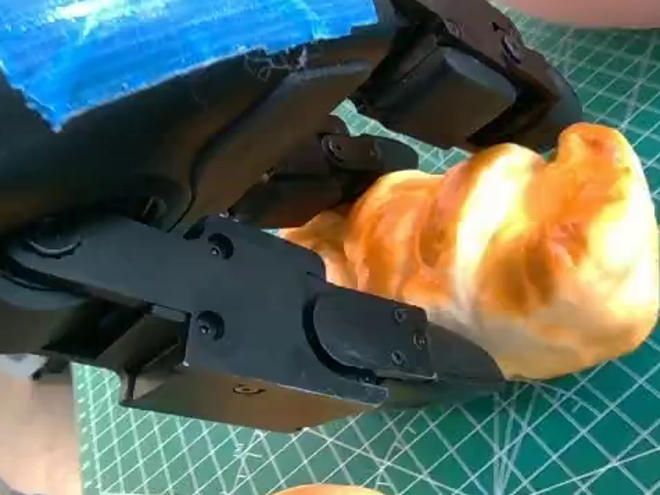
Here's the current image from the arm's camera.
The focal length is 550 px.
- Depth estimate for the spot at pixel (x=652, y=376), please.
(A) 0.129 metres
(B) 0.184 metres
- (A)
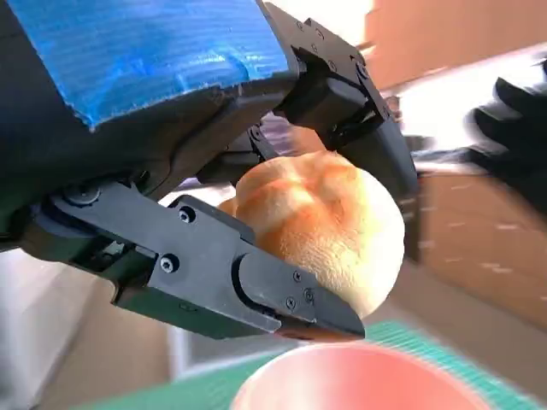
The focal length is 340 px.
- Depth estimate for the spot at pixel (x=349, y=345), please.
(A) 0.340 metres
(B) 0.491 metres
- (A)
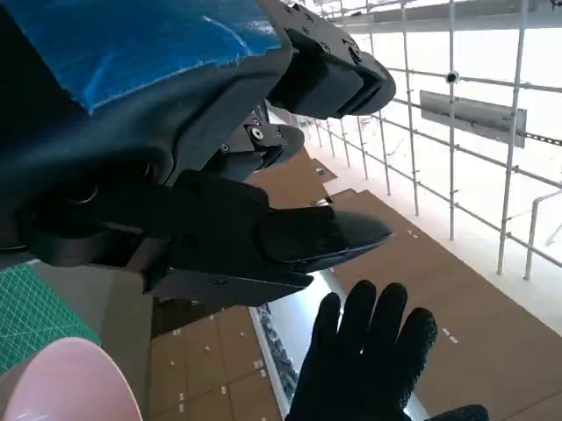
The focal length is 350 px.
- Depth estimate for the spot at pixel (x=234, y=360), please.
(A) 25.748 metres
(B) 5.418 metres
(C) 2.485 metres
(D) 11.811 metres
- (C)
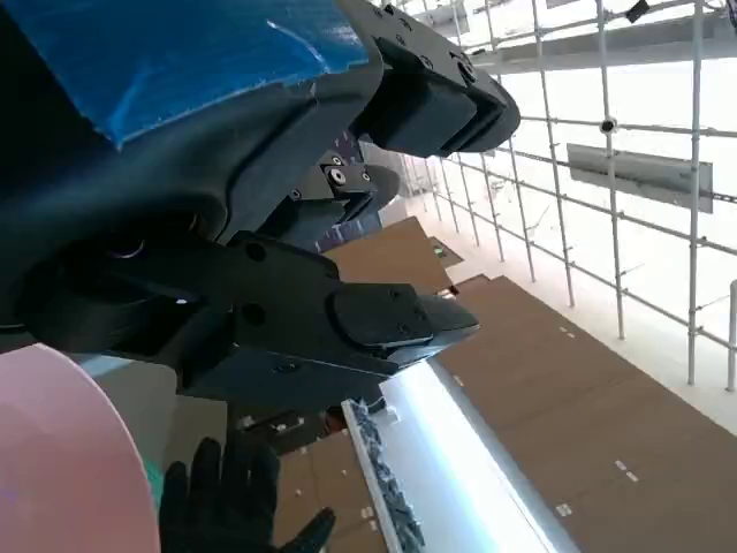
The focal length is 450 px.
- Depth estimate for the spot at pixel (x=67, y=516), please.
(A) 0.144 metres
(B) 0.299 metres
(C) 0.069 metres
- (B)
